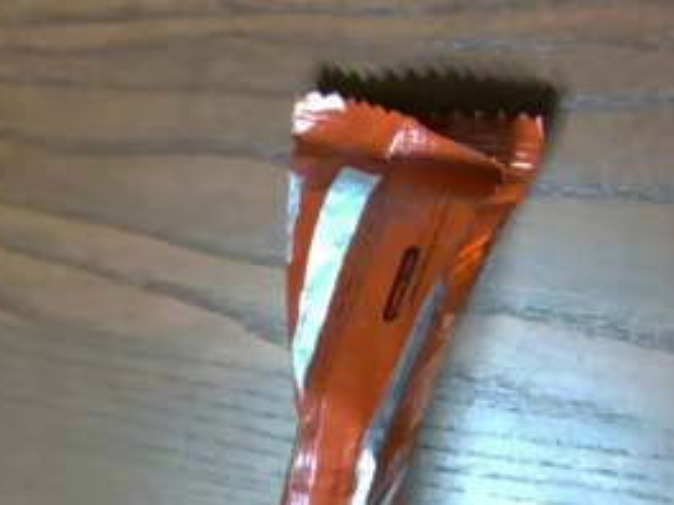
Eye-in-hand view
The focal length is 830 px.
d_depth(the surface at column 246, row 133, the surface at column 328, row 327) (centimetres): 3.0
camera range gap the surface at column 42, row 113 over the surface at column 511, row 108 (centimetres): 4.3
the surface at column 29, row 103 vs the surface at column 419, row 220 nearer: surface at column 419, row 220
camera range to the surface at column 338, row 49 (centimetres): 17.9
